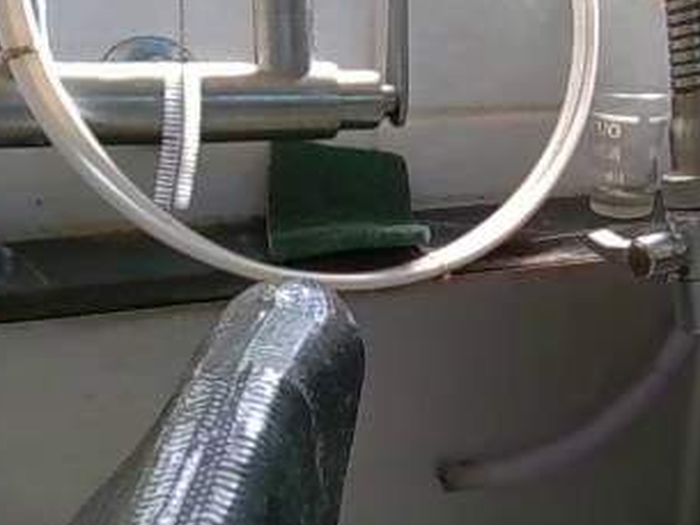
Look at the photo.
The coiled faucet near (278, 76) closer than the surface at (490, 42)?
yes

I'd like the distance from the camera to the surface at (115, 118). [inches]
13.9 inches

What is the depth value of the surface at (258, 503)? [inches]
2.6 inches

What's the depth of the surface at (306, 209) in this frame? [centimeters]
40.5 centimeters

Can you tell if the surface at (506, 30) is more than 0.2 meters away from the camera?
yes

